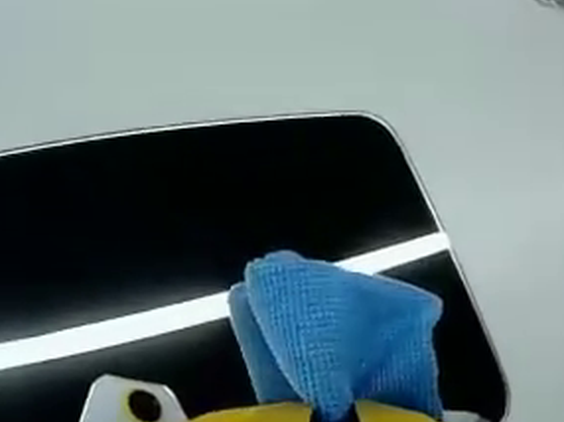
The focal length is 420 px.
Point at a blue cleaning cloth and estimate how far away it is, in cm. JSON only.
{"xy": [330, 334], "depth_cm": 12.0}
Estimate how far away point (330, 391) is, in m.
0.112
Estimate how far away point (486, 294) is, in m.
0.193
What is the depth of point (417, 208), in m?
0.193
